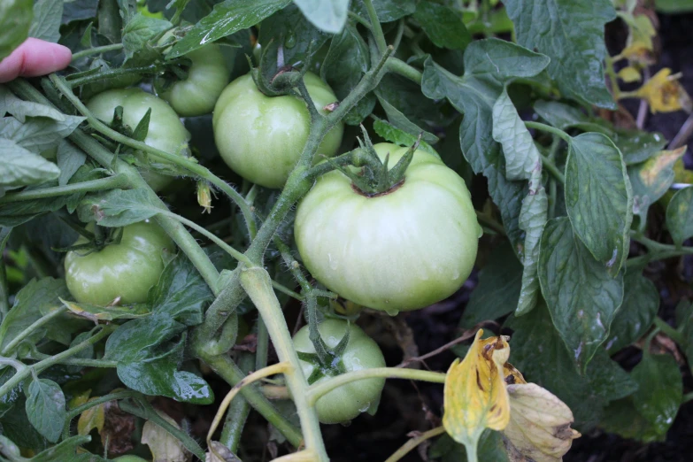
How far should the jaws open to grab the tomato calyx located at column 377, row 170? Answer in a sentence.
The breadth of the tomato calyx located at column 377, row 170 is about 3.4 cm.
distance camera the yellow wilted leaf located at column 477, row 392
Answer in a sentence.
The photo places the yellow wilted leaf located at column 477, row 392 at a depth of 40.1 cm.
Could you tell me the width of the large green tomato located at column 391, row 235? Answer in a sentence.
For the large green tomato located at column 391, row 235, the width is 8.4 cm.
